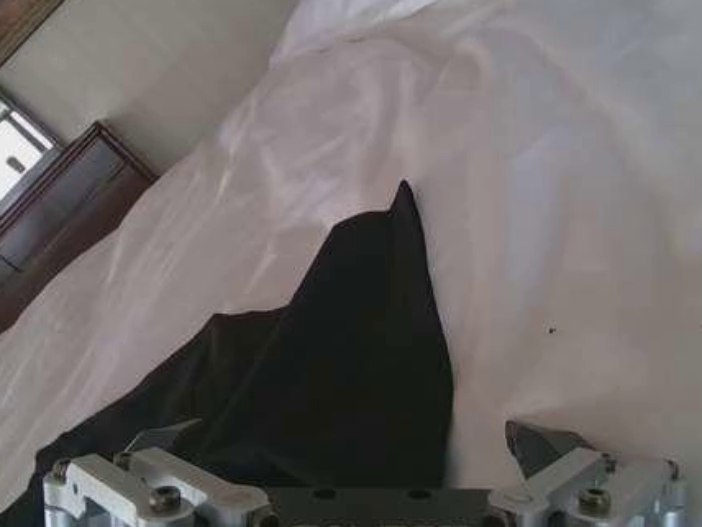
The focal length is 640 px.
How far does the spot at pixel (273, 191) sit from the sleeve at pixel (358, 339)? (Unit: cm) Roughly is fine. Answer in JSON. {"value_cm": 35}
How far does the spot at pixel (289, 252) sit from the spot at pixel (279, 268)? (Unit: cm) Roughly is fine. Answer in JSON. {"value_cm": 2}
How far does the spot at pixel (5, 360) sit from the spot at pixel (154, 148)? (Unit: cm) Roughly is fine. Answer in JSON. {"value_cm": 249}
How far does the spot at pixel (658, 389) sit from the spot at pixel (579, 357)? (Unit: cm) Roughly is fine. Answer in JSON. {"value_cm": 3}
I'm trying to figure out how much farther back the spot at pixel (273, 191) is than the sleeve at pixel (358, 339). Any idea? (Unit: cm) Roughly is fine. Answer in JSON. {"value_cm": 32}
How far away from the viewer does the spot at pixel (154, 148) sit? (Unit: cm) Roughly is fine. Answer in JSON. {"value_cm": 342}
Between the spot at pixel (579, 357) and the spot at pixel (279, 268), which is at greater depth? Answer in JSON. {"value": "spot at pixel (279, 268)"}
